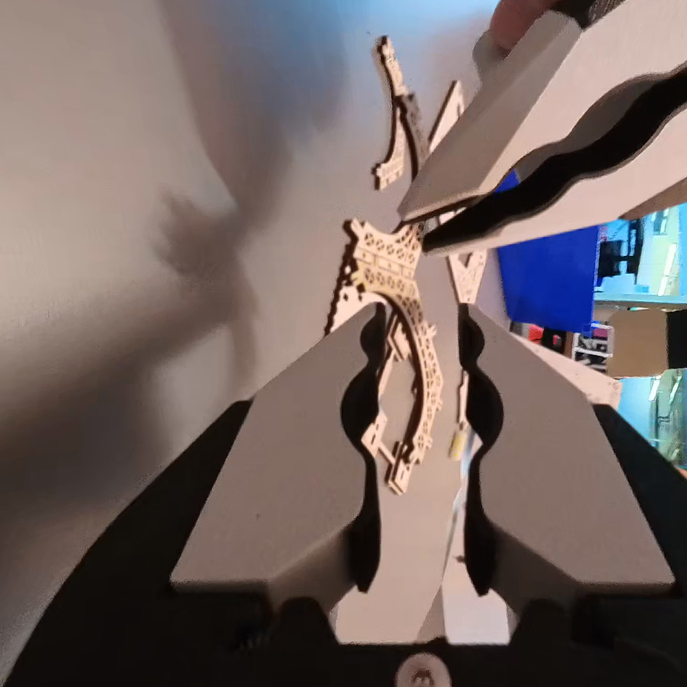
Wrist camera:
Find the depth of the arch near 383,261. Report lengths in centimeters. About 14.4 centimeters
Depth estimate for the point at 575,79, please. Report lengths in centimeters. About 11.0 centimeters
What's the distance from my viewpoint to the point at 515,470 in centimeters? About 7.5 centimeters
How far is the point at 265,279 from where the picture was taken in centimeters? About 17.0 centimeters
Could you work out the distance between the point at 26,67 and the blue bin near 550,273 in centimeters? About 47.5 centimeters
